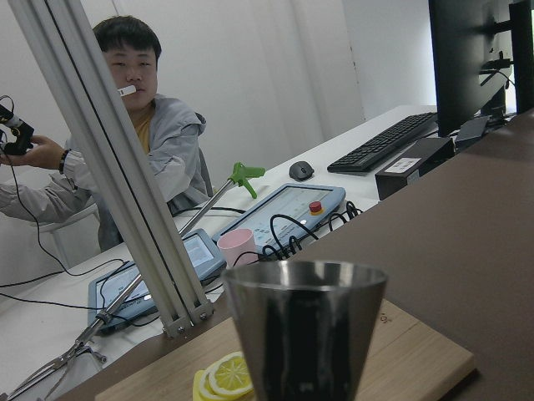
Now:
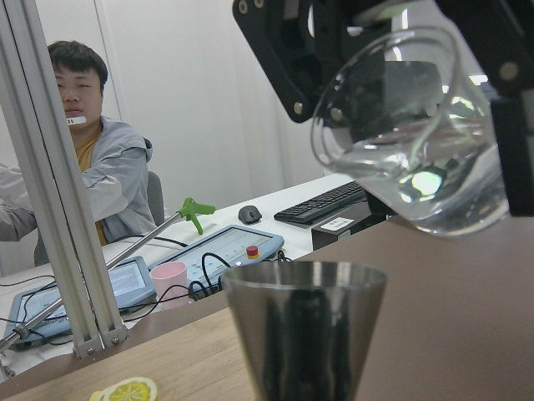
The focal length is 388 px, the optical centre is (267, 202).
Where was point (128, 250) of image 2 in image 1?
[189, 224]
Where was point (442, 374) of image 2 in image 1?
out of view
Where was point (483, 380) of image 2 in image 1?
out of view
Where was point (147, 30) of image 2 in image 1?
out of view
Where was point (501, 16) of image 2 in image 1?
out of view
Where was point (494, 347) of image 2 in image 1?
out of view
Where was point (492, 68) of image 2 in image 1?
out of view
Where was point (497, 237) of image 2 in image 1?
out of view
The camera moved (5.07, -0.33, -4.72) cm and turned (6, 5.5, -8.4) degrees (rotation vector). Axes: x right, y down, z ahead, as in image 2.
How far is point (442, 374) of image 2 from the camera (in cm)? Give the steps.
In image 1: out of view, so can't triangulate
Depth ~ 43.1 cm
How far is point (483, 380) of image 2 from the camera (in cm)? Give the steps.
In image 1: out of view, so can't triangulate
Depth ~ 41.7 cm
